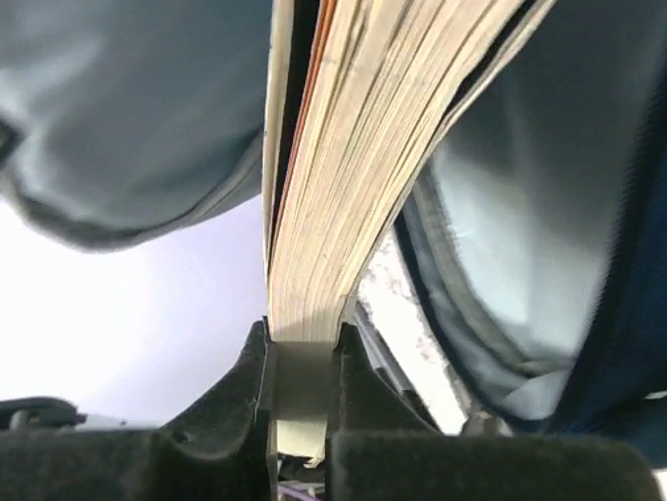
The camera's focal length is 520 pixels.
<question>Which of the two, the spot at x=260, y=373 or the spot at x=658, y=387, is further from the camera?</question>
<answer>The spot at x=658, y=387.</answer>
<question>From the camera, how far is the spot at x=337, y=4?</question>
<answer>0.076 m.</answer>
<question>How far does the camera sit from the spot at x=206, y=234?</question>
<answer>0.780 m.</answer>
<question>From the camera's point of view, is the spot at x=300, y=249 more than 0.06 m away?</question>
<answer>Yes.</answer>
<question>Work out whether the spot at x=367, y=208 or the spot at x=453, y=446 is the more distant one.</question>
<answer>The spot at x=367, y=208.</answer>
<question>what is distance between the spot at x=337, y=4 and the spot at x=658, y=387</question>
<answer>0.129 m.</answer>
